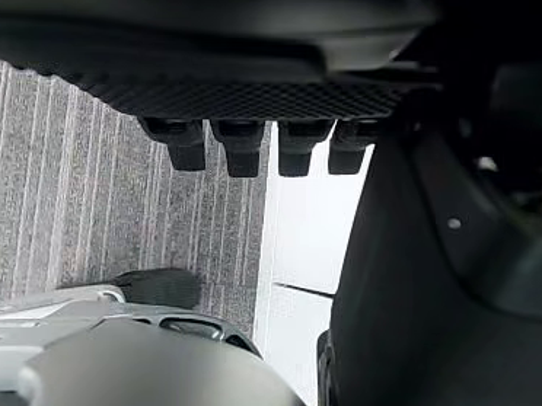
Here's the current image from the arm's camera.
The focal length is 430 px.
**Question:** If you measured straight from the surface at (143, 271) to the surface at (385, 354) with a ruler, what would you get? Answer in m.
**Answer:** approximately 0.562 m

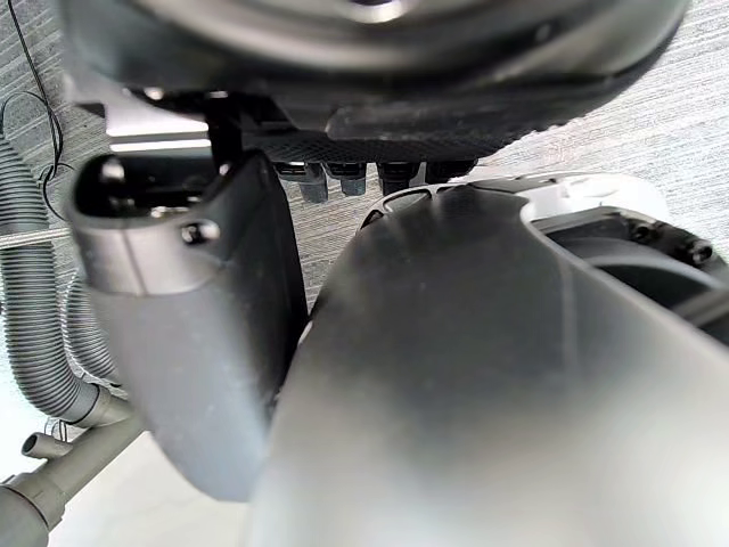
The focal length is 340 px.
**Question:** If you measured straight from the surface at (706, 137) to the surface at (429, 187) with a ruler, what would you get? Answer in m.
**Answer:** approximately 0.635 m

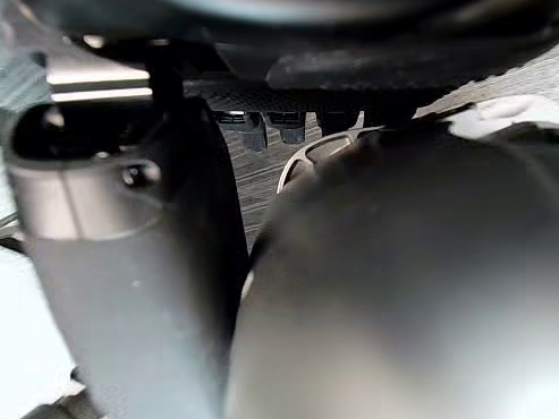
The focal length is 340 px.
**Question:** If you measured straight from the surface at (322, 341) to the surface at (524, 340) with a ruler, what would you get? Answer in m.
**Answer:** approximately 0.030 m

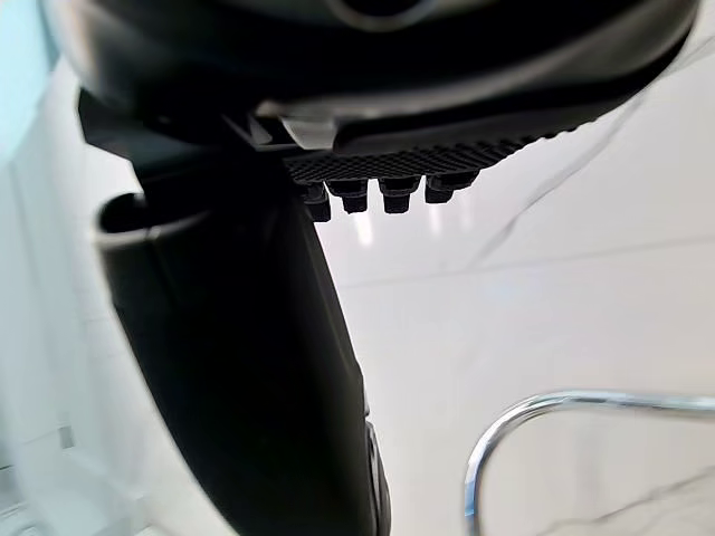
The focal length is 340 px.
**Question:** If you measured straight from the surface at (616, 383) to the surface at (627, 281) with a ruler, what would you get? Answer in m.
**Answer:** approximately 0.113 m

